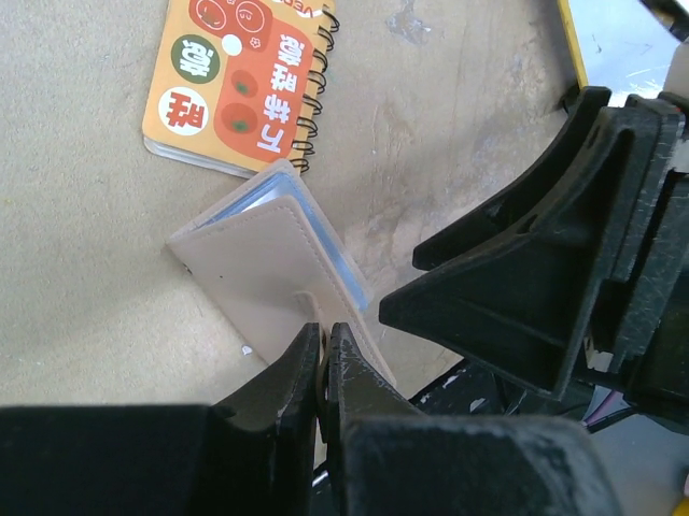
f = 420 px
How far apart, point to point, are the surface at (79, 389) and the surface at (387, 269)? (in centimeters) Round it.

Roughly 19 centimeters in a straight line.

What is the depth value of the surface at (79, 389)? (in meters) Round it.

About 0.19 meters from the camera.

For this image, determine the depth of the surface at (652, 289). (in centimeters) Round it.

Looks like 14 centimeters.

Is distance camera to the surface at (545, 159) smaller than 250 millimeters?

yes

